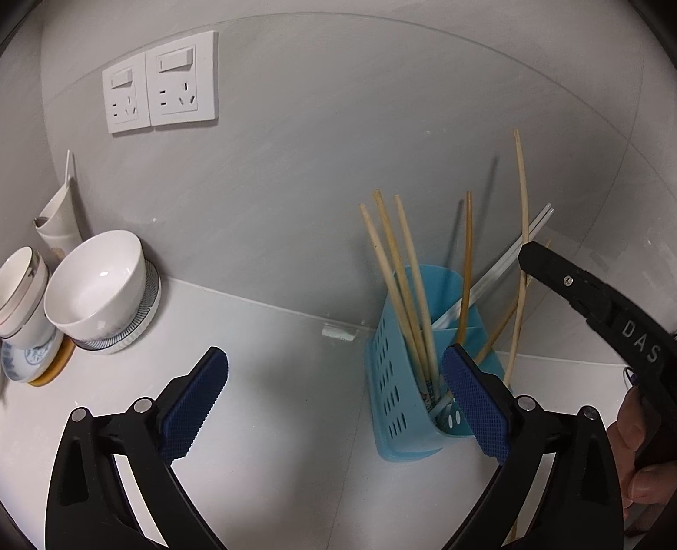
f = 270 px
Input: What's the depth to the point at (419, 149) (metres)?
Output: approximately 0.192 m
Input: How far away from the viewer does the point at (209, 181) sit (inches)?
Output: approximately 9.7 in
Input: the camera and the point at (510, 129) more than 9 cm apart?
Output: yep
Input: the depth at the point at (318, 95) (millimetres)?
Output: approximately 176 mm
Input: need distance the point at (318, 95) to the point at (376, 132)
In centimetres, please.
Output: approximately 5.5 cm
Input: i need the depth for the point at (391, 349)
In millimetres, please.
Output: approximately 233 mm
